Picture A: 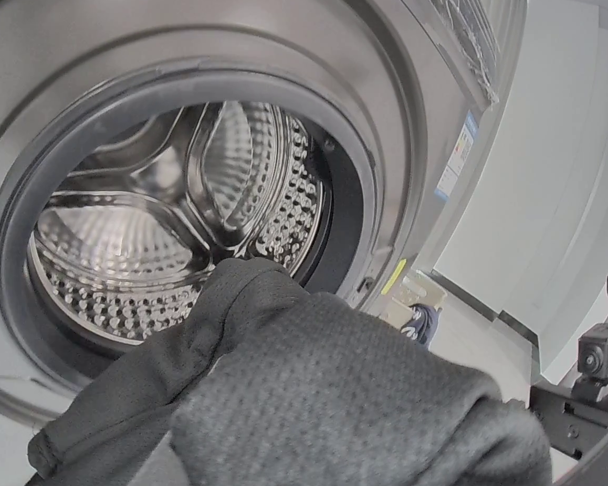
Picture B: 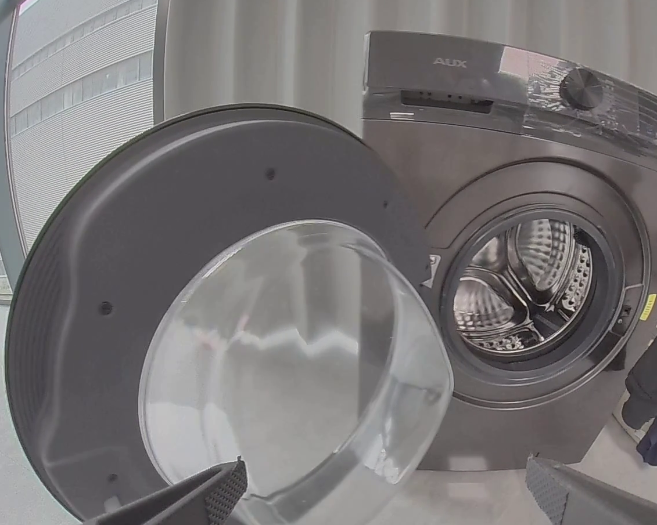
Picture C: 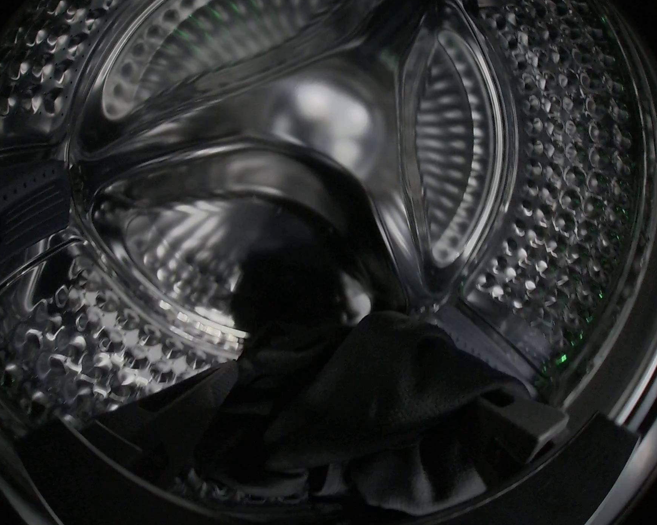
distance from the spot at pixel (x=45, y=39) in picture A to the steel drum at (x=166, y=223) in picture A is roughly 404 millimeters
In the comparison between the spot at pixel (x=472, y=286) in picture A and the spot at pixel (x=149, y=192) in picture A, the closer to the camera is the spot at pixel (x=149, y=192) in picture A.
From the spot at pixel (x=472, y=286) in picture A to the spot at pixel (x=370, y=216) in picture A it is 2359 millimeters.
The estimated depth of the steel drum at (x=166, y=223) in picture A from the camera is 437 millimeters.
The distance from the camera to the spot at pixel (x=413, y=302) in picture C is 234 millimeters.
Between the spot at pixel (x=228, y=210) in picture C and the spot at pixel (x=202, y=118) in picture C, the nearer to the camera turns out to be the spot at pixel (x=202, y=118) in picture C.
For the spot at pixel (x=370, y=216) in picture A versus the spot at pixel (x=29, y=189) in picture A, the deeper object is the spot at pixel (x=370, y=216) in picture A.
